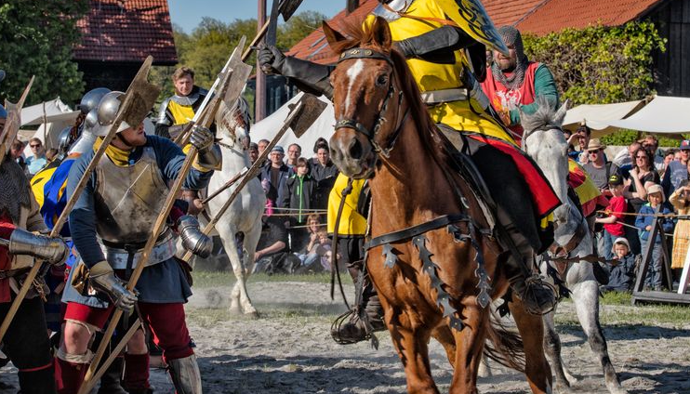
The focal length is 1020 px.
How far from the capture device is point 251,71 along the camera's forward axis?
5.80m

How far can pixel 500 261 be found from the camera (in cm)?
522

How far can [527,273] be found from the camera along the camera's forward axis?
533cm

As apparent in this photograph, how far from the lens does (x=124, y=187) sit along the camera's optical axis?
5.70 metres

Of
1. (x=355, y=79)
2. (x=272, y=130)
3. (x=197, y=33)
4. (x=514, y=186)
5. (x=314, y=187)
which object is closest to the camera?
(x=355, y=79)

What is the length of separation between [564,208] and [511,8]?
80.7 ft

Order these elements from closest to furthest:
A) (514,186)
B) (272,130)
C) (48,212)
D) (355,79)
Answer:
1. (355,79)
2. (514,186)
3. (48,212)
4. (272,130)

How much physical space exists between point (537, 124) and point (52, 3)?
1184 inches

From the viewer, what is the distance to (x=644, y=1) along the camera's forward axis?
81.0 ft

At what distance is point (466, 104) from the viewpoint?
5671 mm

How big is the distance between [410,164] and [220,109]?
1.55m

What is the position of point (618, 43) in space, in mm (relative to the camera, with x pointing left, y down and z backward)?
(-6490, -3647, -23825)

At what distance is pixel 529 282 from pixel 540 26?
907 inches

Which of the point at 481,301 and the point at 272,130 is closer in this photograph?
the point at 481,301

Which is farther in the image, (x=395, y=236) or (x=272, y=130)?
(x=272, y=130)

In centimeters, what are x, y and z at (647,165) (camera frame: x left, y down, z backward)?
(-416, -43, -1383)

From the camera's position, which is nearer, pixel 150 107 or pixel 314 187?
pixel 150 107

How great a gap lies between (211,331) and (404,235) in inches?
218

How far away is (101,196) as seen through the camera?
5685 mm

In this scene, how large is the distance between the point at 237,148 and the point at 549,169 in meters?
4.88

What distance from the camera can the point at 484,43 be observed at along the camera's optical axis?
16.9 feet

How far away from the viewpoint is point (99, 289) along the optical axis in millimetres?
5573

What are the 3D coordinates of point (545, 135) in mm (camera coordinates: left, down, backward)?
(-1367, -422, -6885)
